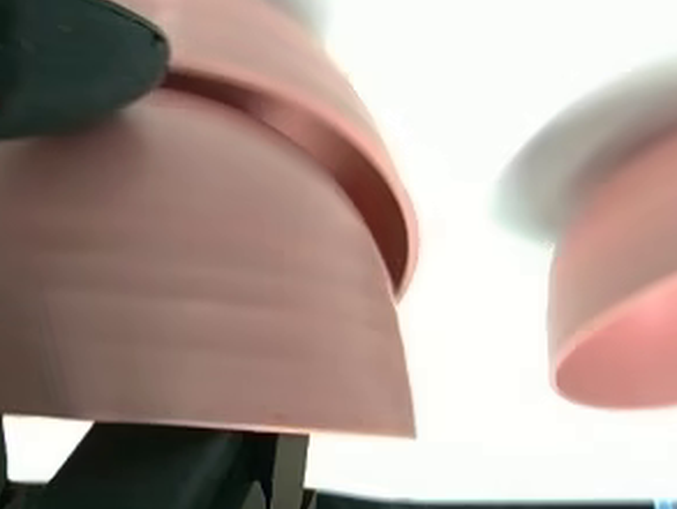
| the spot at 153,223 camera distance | 11.6 centimetres |
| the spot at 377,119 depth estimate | 28.4 centimetres |
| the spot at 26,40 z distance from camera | 9.3 centimetres |
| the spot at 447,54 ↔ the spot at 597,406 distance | 13.0 centimetres |
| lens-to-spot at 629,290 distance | 25.6 centimetres |
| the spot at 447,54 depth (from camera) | 26.6 centimetres |
